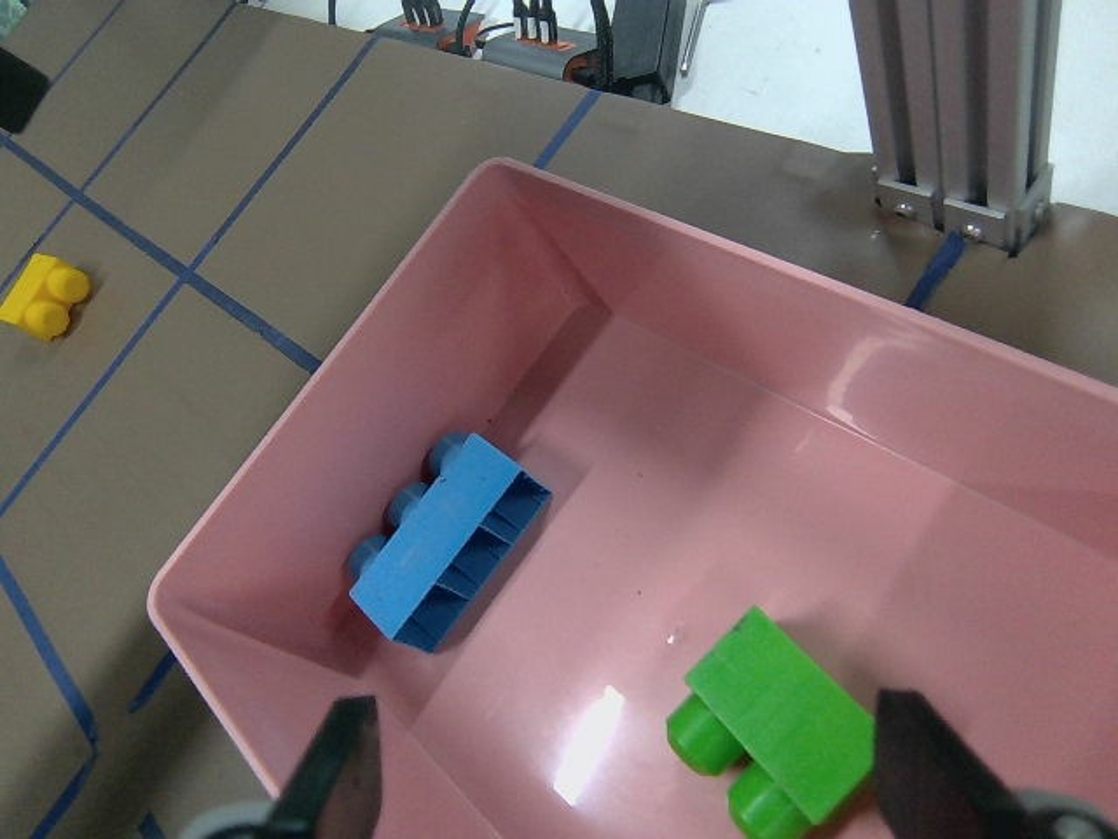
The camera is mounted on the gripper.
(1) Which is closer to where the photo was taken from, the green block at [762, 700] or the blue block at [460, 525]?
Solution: the green block
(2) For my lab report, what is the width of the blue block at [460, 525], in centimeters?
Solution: about 6.0 centimeters
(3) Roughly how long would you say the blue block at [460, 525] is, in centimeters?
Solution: about 9.4 centimeters
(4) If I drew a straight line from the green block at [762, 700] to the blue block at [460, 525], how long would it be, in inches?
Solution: about 6.0 inches
